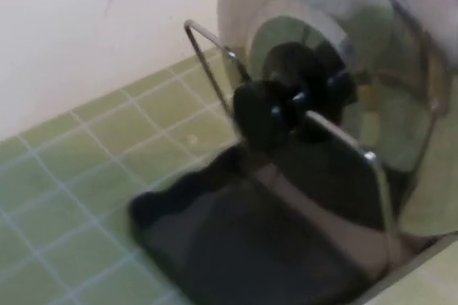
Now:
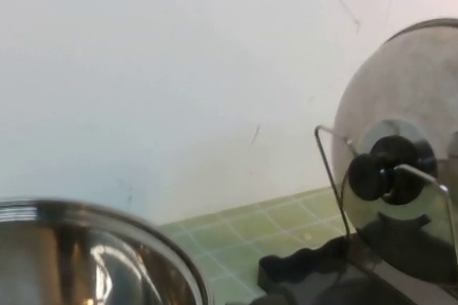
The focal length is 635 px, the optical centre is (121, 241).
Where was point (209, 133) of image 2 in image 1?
[38, 14]
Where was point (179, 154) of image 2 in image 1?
[0, 53]
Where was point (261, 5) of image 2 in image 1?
out of view
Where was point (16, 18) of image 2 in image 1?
out of view
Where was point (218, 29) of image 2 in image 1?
out of view
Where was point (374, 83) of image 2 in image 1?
out of view
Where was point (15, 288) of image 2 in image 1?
out of view
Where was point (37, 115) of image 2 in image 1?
out of view
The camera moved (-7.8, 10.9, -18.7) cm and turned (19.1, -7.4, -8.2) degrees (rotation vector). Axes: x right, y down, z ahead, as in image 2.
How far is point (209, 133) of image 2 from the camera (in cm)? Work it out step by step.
Match in image 1: (38, 14)
Lens distortion: small
Without the rotation = (38, 14) rotated by (-19.1, 7.4, 8.2) degrees = (140, 232)
Shift in y = 232 - 133 = 99 px
Pixels from centre = 232 - 241 = -9 px
Depth = (focal length * move down - pixels from centre * move ahead) / shift = (635 * 10.9 - (-9) * (-18.7)) / 99 = (6921.5 - 168.3) / 99 = 6753.2 / 99 = 68.2 cm
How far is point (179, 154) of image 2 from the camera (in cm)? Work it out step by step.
Match in image 1: (0, 53)
Lens distortion: small
Without the rotation = (0, 53) rotated by (-19.1, 7.4, 8.2) degrees = (99, 262)
Shift in y = 262 - 154 = 108 px
Pixels from centre = 262 - 241 = 21 px
Depth = (focal length * move down - pixels from centre * move ahead) / shift = (635 * 10.9 - 21 * (-18.7)) / 108 = (6921.5 - (-392.7)) / 108 = 7314.2 / 108 = 67.7 cm
